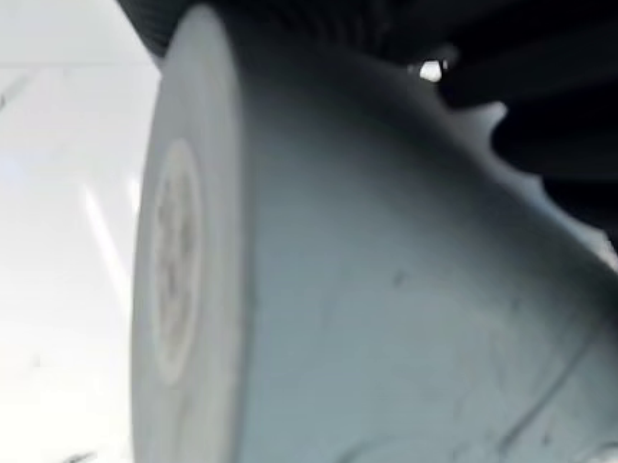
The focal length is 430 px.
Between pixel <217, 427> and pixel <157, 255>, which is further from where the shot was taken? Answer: Pixel <157, 255>.
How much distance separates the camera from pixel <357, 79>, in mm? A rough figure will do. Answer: 68 millimeters.
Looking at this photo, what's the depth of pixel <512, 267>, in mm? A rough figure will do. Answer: 64 millimeters.
